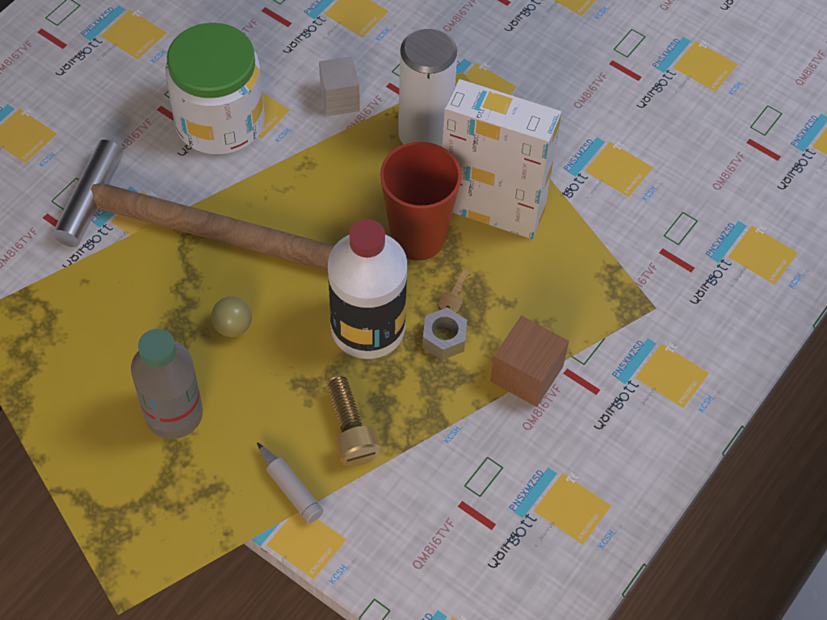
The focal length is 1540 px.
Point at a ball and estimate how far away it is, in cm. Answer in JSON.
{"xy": [231, 316], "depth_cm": 138.4}
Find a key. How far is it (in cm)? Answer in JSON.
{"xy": [453, 296], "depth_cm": 143.6}
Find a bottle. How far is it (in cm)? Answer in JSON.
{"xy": [367, 291], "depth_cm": 130.9}
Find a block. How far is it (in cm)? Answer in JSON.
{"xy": [529, 361], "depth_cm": 135.2}
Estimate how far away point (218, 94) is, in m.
1.436
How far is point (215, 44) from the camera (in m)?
1.455
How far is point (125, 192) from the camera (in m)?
1.461
